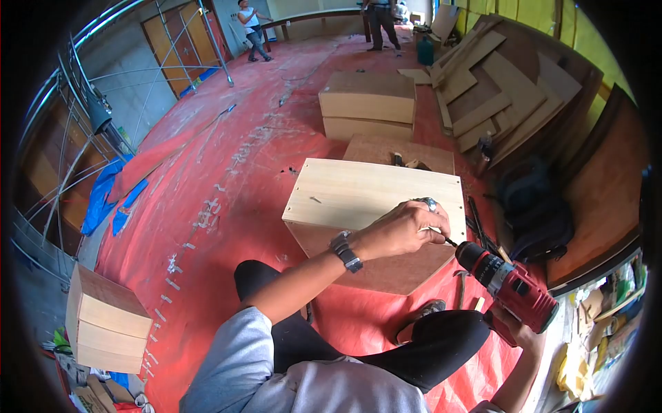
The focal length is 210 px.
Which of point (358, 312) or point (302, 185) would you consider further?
point (358, 312)

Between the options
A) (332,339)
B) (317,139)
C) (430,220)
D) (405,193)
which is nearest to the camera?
(430,220)

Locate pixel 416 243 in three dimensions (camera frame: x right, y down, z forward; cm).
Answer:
(12.7, 4.1, 30.9)

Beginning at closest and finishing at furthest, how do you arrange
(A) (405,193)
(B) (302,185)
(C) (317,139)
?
(A) (405,193)
(B) (302,185)
(C) (317,139)

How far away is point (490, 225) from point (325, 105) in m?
1.292

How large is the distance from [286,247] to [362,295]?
1.500 feet

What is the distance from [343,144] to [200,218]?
3.729 ft

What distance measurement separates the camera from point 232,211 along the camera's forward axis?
1.257 m

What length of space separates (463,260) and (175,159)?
2.524 metres

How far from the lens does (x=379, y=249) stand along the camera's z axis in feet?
1.000

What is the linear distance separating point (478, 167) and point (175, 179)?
8.124 feet

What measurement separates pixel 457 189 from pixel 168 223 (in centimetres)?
186.8

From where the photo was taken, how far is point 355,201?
1.485 feet

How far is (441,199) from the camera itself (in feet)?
1.412

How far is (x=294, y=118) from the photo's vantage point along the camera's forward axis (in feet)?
5.663

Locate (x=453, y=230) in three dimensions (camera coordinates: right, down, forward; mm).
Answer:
(249, 28, 393)

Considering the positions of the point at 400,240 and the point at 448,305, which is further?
the point at 448,305

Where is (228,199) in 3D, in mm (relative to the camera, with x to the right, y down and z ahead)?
(-732, -125, 1329)

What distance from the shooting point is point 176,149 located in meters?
1.795

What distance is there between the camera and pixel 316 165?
1.725ft

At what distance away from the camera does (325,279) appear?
0.318 m

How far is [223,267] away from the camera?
3.521ft
